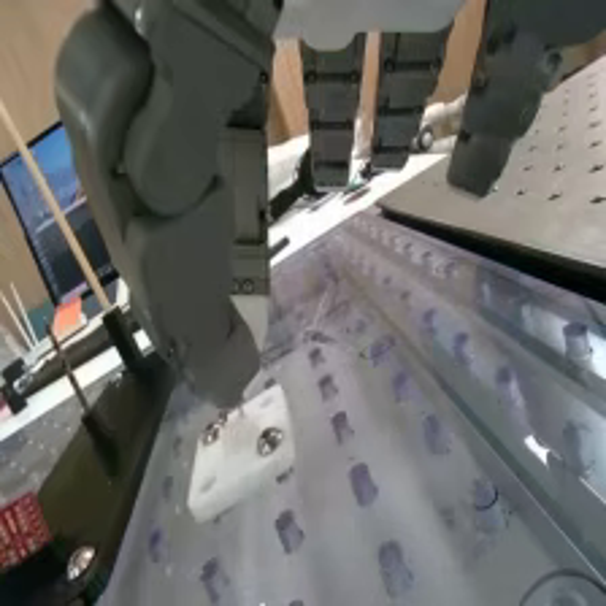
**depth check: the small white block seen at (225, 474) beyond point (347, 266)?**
No

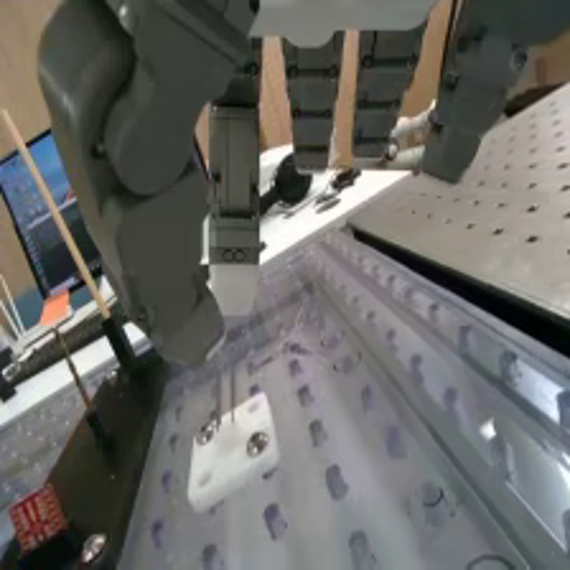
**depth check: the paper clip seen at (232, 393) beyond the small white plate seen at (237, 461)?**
Yes

